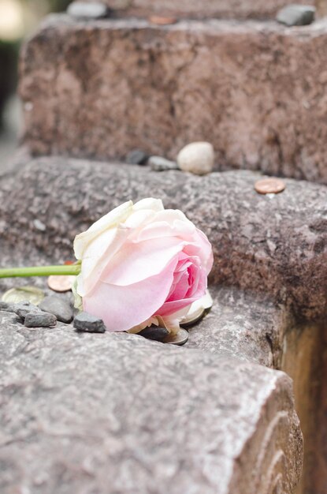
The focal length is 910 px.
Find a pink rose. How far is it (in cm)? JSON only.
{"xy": [142, 266], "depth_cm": 45.8}
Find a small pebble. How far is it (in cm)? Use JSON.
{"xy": [197, 158], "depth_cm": 58.9}
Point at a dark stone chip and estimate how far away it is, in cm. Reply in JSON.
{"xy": [88, 323], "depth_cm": 45.9}
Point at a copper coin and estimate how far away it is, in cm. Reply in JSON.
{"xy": [269, 186], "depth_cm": 55.9}
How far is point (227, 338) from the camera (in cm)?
49.6
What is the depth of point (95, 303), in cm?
46.6
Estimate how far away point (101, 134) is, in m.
0.652
